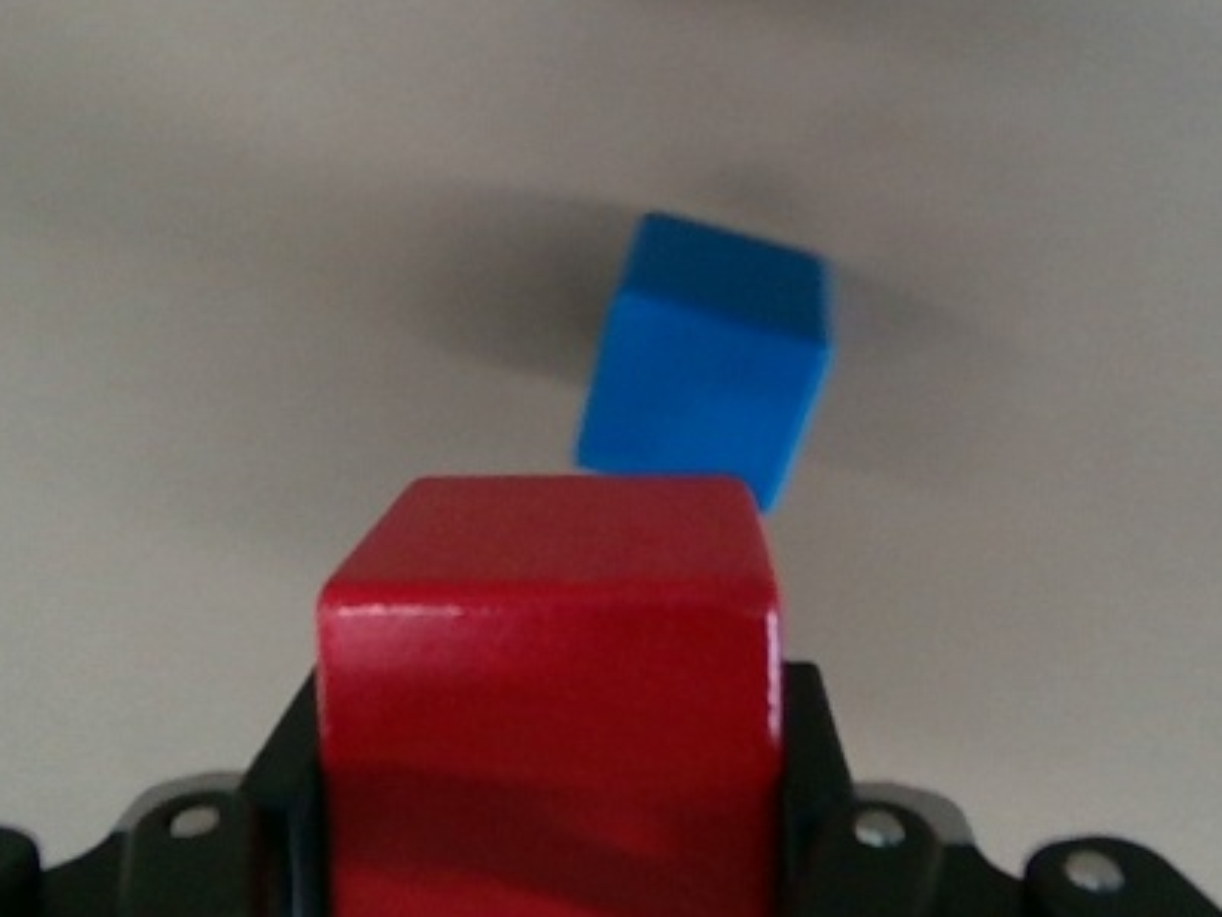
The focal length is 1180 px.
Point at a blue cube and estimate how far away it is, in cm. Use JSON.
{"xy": [708, 354], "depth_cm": 26.1}
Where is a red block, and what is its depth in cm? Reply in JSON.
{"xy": [547, 729], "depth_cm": 12.9}
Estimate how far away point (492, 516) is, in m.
0.157
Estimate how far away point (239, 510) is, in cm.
35.4
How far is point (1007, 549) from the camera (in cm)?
33.1
